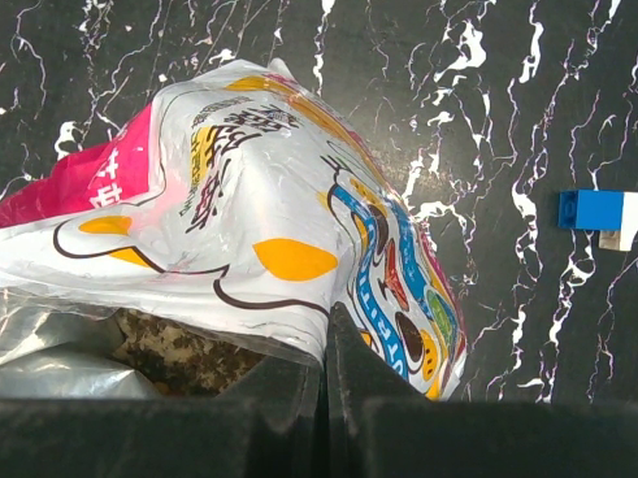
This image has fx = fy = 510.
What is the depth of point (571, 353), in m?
0.45
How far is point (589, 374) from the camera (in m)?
0.46
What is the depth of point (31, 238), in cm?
14.6
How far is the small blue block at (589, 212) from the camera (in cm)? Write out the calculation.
Actual size ≈ 3.2 cm
Opposite edges: (589, 230), (591, 191)
Size in pixels = √((591 - 589)² + (230 - 191)²) = 39 px
Distance from the camera = focal length · actual size / size in pixels = 510 · 3.2 / 39 = 41.8 cm
